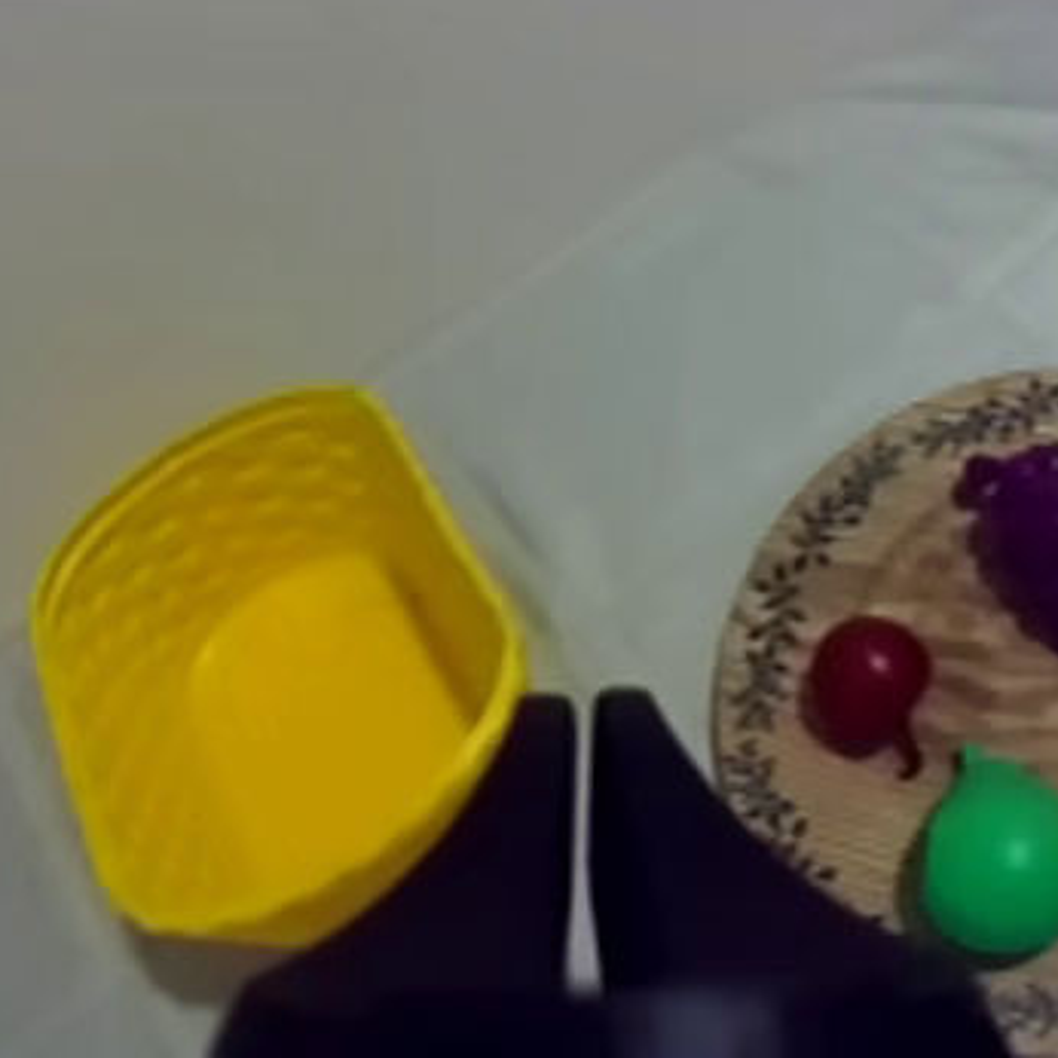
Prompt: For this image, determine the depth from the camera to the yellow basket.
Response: Around 20.7 in.

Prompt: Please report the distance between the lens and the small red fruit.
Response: It's 18.0 in away.

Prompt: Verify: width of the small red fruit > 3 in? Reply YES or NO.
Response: NO

